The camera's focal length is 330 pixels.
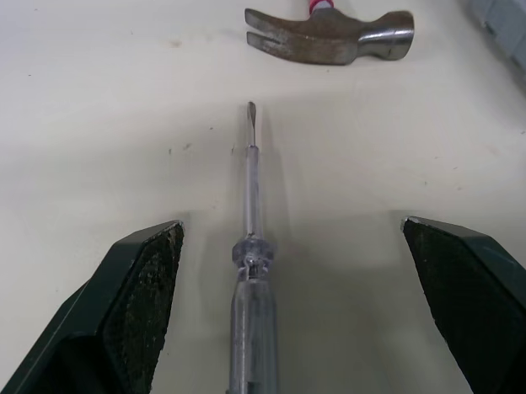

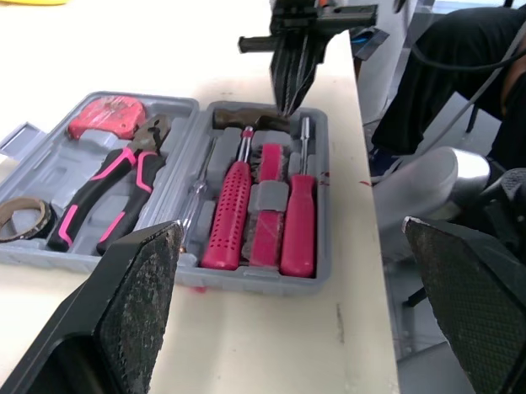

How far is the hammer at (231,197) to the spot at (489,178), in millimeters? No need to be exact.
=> 299
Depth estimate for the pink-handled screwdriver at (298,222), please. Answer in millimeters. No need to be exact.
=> 225
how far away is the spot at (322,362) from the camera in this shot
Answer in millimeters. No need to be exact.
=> 177
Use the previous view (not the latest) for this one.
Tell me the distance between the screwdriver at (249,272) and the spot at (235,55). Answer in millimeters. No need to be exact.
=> 99
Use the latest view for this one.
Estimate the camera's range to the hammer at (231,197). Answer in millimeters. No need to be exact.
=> 237
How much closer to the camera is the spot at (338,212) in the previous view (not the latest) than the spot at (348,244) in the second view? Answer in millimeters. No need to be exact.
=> 125
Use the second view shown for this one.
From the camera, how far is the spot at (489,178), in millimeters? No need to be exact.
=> 359
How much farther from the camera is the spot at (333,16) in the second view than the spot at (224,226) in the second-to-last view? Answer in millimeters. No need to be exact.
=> 129
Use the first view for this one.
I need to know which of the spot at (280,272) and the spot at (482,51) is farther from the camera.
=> spot at (482,51)
